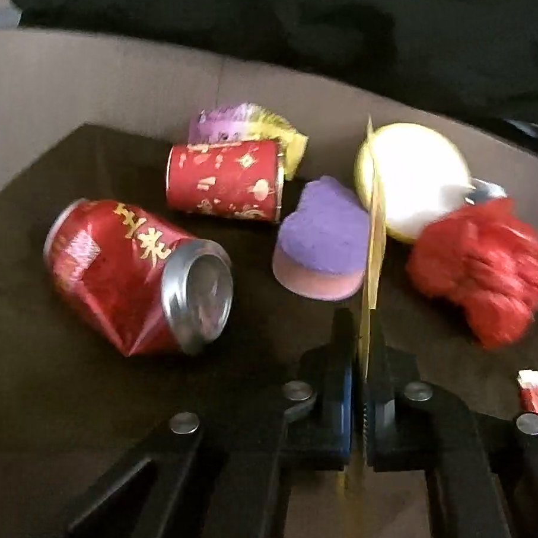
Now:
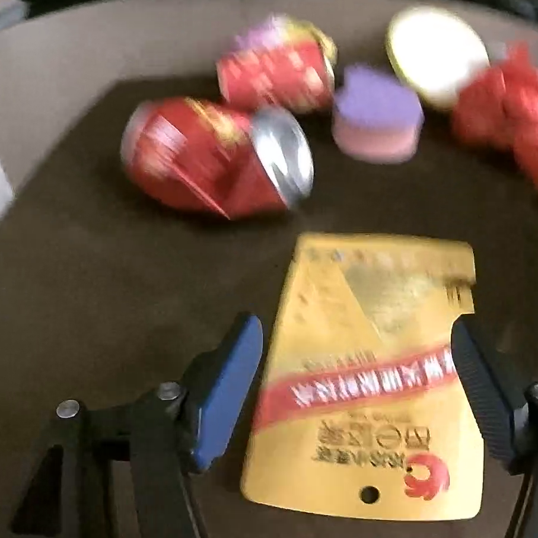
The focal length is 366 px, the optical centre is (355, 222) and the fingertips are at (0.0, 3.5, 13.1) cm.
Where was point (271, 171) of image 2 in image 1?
[174, 313]
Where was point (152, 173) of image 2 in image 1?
[60, 282]
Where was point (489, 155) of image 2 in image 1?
[443, 308]
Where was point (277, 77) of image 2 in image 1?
[223, 181]
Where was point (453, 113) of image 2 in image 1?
[414, 250]
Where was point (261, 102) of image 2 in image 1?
[202, 204]
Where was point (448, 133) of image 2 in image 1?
[405, 271]
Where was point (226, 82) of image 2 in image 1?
[170, 174]
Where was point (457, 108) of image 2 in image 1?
[418, 247]
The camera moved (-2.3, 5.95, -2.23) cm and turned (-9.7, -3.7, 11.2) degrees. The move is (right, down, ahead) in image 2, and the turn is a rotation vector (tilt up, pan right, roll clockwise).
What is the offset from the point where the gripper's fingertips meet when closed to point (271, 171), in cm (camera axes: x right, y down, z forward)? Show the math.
Same point in image 1: (174, 313)
Lens distortion: too large to triangulate
Depth ≈ 18.4 cm
Right of the camera = (x − centre x) × depth / focal length = (271 − 355) × 18.4 / 366 = -4.2 cm
Down from the camera = (y − centre y) × depth / focal length = (171 − 222) × 18.4 / 366 = -2.6 cm
From the fingertips = (right, down, depth) − fingertips = (-4.2, -2.6, 18.4) − (0.0, 3.5, 13.1) = (-4.2, -6.1, 5.3) cm
Between the fingers? no
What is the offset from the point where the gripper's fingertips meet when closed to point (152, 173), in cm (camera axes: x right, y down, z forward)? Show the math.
Same point in image 1: (60, 282)
Lens distortion: too large to triangulate
Depth ≈ 17.9 cm
Right of the camera ≈ -11.2 cm
Down from the camera ≈ -2.7 cm
From the fingertips = (right, down, depth) − fingertips = (-11.2, -2.7, 17.9) − (0.0, 3.5, 13.1) = (-11.2, -6.2, 4.8) cm
Between the fingers? no
